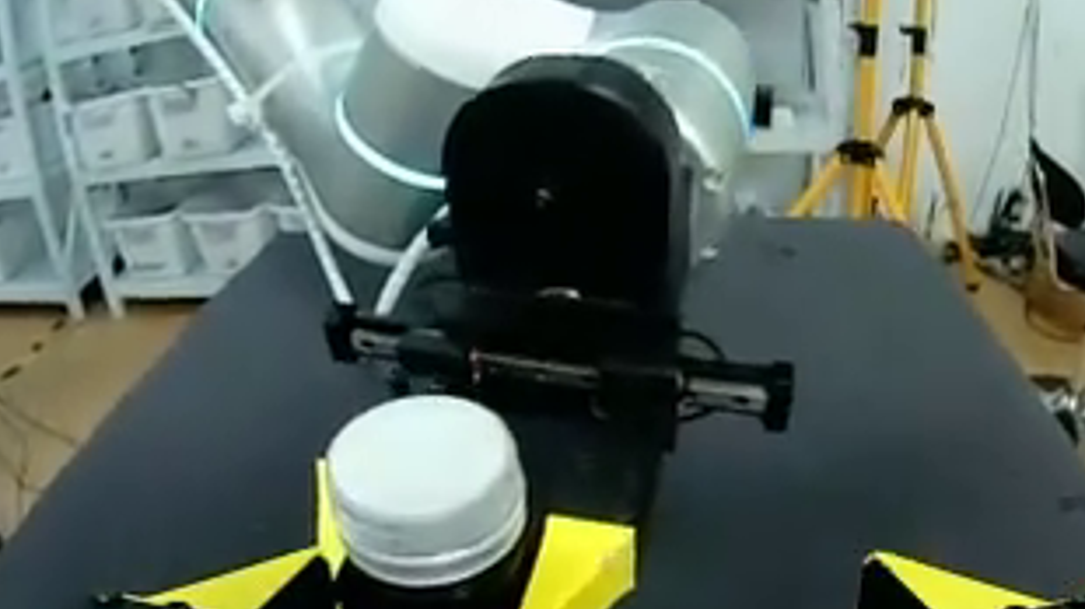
<question>Check whether the width of the white cap @ x=428, y=481 is under 2 cm.
[1] Yes
[2] No</question>
<answer>2</answer>
<question>Camera-to-white cap @ x=428, y=481 range?
[1] 13.4 cm
[2] 19.7 cm</question>
<answer>1</answer>
